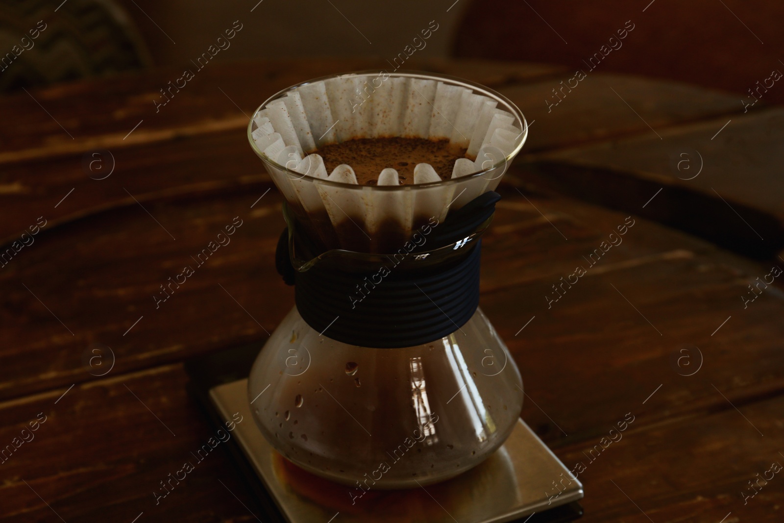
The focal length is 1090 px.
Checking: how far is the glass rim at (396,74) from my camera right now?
Around 477 mm.

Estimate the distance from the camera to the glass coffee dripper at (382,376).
Around 453 mm.

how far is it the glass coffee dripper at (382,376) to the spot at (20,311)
Around 273 mm.

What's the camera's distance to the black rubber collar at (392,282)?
Around 439 mm.

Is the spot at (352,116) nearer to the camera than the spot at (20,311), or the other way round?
The spot at (352,116).

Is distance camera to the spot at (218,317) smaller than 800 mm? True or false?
True.

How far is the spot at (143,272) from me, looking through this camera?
Around 668 mm.

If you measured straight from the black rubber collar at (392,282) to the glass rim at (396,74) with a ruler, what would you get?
Around 99 mm.

